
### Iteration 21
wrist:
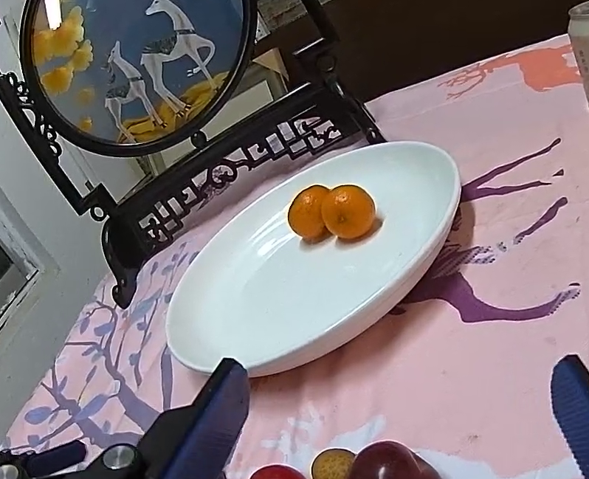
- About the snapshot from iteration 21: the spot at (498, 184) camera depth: 307 millimetres
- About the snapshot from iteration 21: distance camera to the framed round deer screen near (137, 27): 474 millimetres

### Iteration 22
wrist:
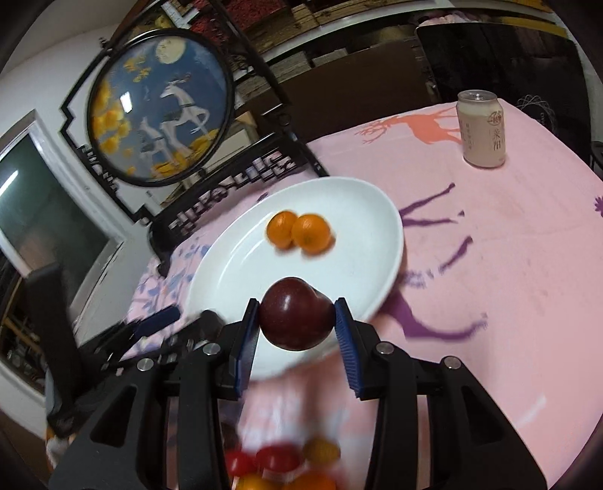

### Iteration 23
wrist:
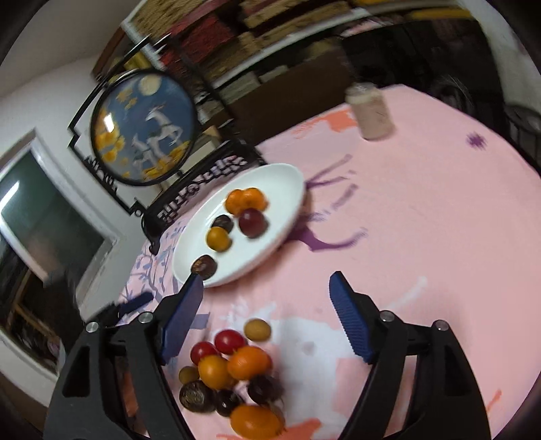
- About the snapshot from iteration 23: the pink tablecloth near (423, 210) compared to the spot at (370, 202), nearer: the pink tablecloth near (423, 210)
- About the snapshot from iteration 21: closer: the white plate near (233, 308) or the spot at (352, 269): the spot at (352, 269)

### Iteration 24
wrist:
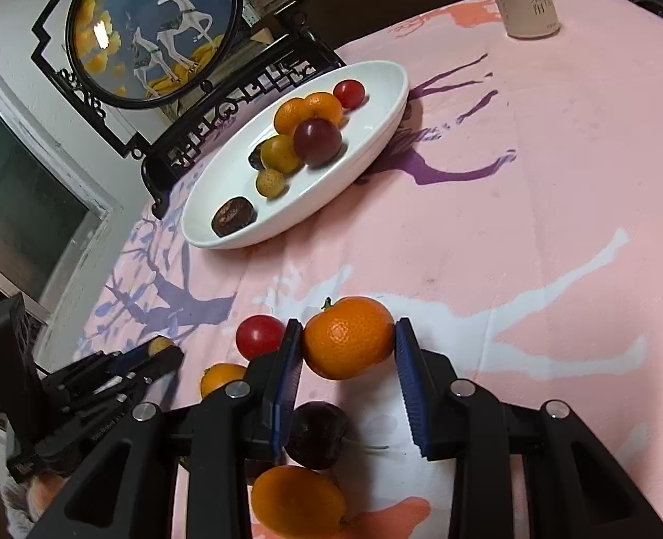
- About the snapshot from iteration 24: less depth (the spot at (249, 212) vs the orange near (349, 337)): the orange near (349, 337)
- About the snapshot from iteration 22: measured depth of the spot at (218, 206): 495 millimetres
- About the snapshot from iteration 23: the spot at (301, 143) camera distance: 454 millimetres
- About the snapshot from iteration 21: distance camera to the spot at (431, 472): 156 millimetres
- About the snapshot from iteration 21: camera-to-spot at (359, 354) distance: 260 millimetres
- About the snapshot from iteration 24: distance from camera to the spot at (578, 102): 147 millimetres
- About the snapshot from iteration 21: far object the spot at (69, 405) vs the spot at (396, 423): the spot at (69, 405)
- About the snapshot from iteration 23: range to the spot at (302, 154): 406 millimetres
